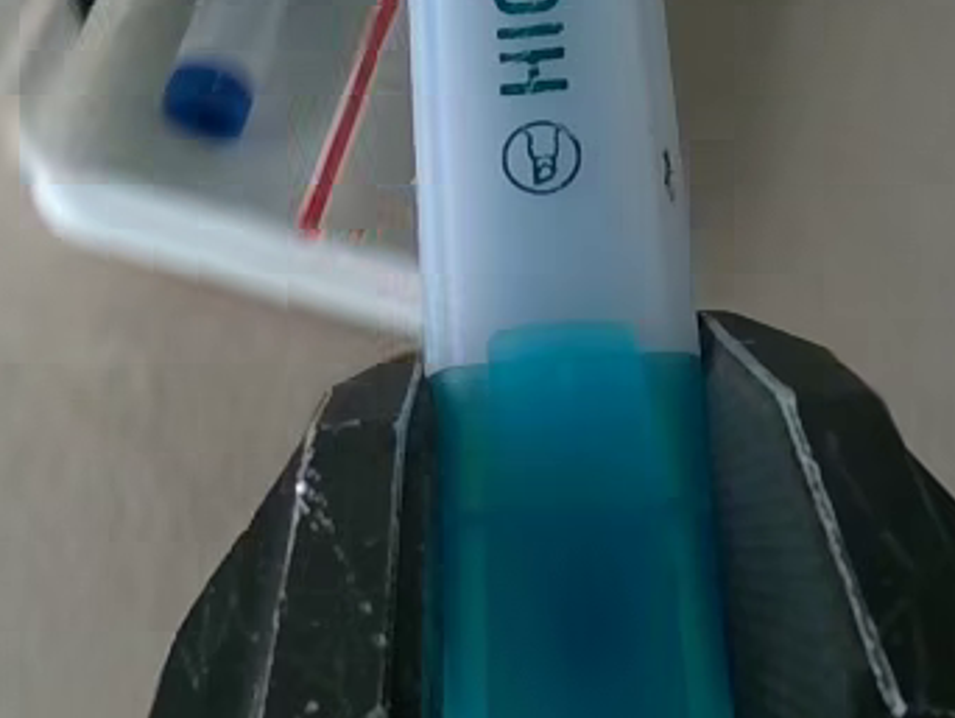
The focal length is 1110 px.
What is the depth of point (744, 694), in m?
0.081
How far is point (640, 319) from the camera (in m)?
0.094
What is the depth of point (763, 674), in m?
0.076
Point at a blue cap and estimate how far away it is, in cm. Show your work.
Position in the image: (208, 96)
Endpoints: (165, 88), (249, 109)
Span in pixels = √((249 − 165)² + (109 − 88)²) = 87 px
Actual span ≈ 1.4 cm
Depth = focal length × actual span / span in pixels = 1110 × 1.4 / 87 = 17.9 cm
